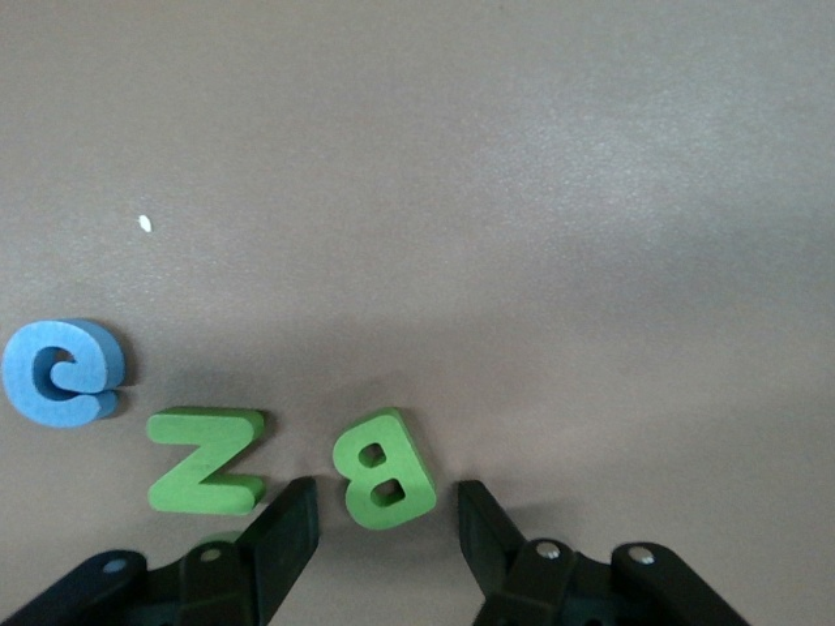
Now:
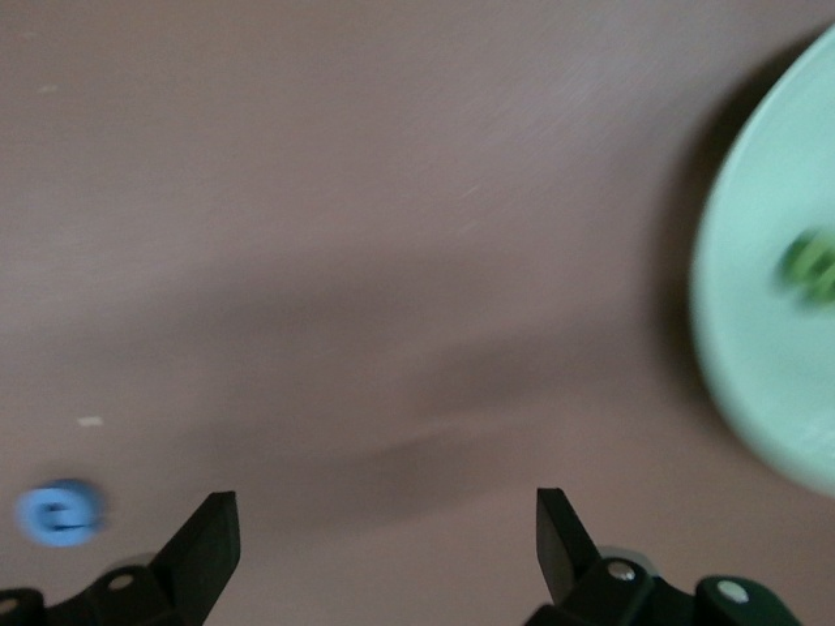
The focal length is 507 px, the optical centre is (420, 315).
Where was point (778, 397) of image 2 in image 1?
out of view
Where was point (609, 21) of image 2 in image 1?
out of view
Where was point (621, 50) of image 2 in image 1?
out of view
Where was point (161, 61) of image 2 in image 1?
out of view
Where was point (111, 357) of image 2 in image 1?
[206, 122]
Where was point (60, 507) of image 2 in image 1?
[72, 357]
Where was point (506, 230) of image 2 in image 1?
out of view
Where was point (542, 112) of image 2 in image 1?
out of view
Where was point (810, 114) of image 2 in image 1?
out of view
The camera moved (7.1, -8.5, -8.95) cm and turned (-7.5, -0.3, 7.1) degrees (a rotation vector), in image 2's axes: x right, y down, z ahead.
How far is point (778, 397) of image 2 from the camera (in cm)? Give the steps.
Match in image 1: out of view, so can't triangulate
Depth by eye ≈ 20.8 cm
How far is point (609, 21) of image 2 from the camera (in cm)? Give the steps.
Match in image 1: out of view, so can't triangulate
Depth by eye ≈ 19.1 cm
